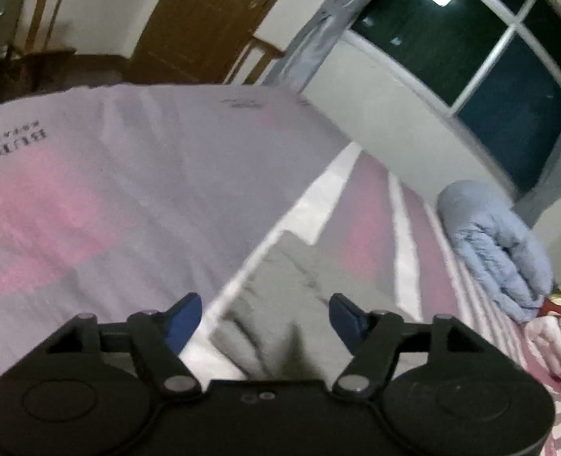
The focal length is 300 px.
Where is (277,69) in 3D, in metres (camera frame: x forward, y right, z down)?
(1.499, -0.009, -0.903)

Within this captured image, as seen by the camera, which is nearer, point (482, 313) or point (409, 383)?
point (409, 383)

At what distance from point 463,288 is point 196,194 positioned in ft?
2.291

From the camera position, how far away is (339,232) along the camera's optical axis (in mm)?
451

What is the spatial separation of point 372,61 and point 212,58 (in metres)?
0.997

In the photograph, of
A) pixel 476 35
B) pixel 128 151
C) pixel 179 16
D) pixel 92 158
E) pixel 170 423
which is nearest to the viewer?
pixel 170 423

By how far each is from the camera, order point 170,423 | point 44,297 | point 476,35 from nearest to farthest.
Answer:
point 170,423
point 44,297
point 476,35

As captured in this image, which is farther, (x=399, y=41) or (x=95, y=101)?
(x=399, y=41)

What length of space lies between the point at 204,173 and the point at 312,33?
4.799ft

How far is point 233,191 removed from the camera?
0.357m

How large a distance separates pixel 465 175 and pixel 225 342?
1.885 meters

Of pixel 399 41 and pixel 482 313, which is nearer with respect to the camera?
pixel 482 313

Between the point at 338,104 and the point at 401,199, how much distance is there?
0.965 meters

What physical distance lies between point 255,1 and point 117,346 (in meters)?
1.962

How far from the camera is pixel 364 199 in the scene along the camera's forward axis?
0.650 meters

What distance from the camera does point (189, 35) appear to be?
1.593 meters

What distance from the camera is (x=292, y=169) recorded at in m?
0.525

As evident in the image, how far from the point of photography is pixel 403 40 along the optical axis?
1404mm

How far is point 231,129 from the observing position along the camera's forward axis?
49.2 centimetres

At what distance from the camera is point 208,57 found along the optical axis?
1.635 meters

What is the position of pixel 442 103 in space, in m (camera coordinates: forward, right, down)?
(1.479, 0.994, -0.753)

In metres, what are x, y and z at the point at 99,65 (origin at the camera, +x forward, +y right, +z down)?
(1.569, -1.279, -1.168)

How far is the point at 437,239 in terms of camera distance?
831 mm
